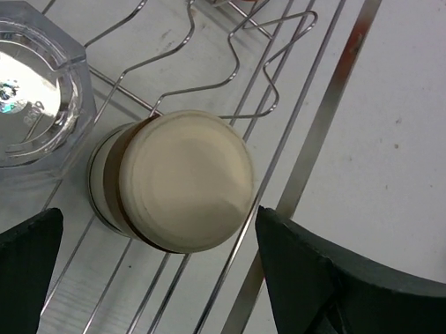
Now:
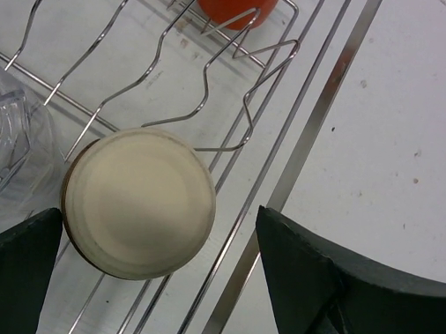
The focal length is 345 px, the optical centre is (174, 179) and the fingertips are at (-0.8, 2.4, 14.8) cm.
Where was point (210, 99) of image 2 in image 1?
[222, 69]
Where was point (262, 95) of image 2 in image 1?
[274, 67]
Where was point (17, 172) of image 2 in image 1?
[80, 138]
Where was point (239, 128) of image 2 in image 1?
[250, 97]
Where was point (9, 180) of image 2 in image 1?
[74, 146]
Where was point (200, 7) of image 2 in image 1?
out of view
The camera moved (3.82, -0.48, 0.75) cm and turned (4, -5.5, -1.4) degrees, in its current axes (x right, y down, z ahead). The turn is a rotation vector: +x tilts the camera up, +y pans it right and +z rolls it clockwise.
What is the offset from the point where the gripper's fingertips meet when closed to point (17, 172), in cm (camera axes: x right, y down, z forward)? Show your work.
In image 1: (80, 138)
Lens distortion: small
Without the rotation = (80, 138) rotated by (-4, 5.5, 1.4) degrees = (116, 161)
Parallax in x = 116 - 17 = 99 px
Pixels from centre = 116 - 174 = -58 px
Depth = (focal length * move right - pixels from centre * move ahead) / parallax = (345 * 3.82 - (-58) * 0.75) / 99 = (1317.9 - (-43.5)) / 99 = 1361.4 / 99 = 13.8 cm
Right of the camera = (x - centre x) * depth / focal length = (17 - 174) * 13.8 / 345 = -6.3 cm
Down from the camera = (y - centre y) * depth / focal length = (172 - 179) * 13.8 / 345 = -0.3 cm
From the fingertips = (right, down, depth) - fingertips = (-6.3, -0.3, 13.8) - (-0.8, 2.4, 14.8) = (-5.5, -2.7, -1.0) cm
Between the fingers? no
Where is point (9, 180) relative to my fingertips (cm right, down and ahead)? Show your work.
In image 1: (74, 146)
Lens distortion: small
Without the rotation = (74, 146) rotated by (-4, 5.5, 1.4) degrees = (110, 169)
Parallax in x = 110 - 9 = 101 px
Pixels from centre = 110 - 174 = -64 px
Depth = (focal length * move right - pixels from centre * move ahead) / parallax = (345 * 3.82 - (-64) * 0.75) / 101 = (1317.9 - (-48)) / 101 = 1365.9 / 101 = 13.5 cm
Right of the camera = (x - centre x) * depth / focal length = (9 - 174) * 13.5 / 345 = -6.5 cm
Down from the camera = (y - centre y) * depth / focal length = (180 - 179) * 13.5 / 345 = 0.0 cm
From the fingertips = (right, down, depth) - fingertips = (-6.5, 0.0, 13.5) - (-0.8, 2.4, 14.8) = (-5.7, -2.4, -1.3) cm
Between the fingers? no
